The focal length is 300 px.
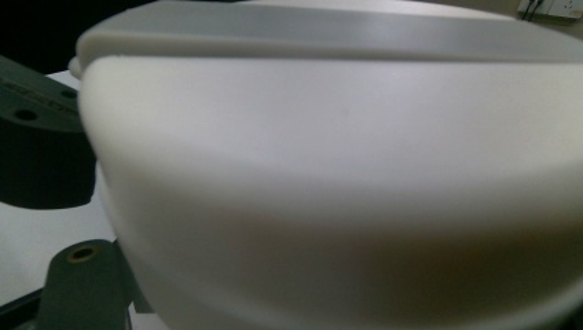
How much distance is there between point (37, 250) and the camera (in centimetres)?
15.3

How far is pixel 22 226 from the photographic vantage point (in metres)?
0.17

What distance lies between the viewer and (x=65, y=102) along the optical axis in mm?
65

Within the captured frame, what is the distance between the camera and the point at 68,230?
16.4 cm

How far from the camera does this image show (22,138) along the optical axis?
5.6cm

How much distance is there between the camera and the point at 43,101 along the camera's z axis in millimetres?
62

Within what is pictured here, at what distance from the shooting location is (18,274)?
14.3 centimetres

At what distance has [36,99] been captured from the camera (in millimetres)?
61

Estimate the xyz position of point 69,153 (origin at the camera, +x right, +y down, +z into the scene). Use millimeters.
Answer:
(-46, -2, 62)

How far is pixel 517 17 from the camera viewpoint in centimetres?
102.6
